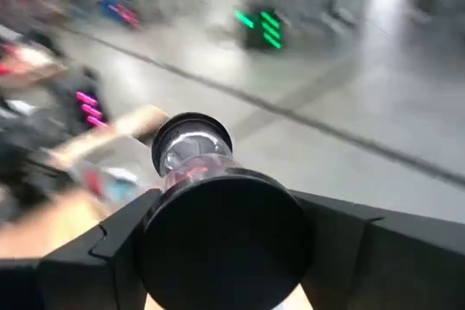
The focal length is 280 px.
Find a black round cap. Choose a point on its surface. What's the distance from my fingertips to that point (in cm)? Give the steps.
Where the fingertips would meet: at (219, 202), depth ≈ 10.9 cm
Black round cap: at (225, 249), depth ≈ 7.5 cm
Forward = object depth − fingertip depth = 7.5 − 10.9 = -3.4 cm
Right of the fingertips ≈ -0.2 cm
Down from the fingertips ≈ 0.7 cm
Distance = √(forward² + right² + down²) = √((-3.4)² + (-0.2)² + 0.7²) = 3.5 cm
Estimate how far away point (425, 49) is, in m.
2.609
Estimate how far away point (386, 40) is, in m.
2.972
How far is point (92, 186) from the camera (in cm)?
55.8
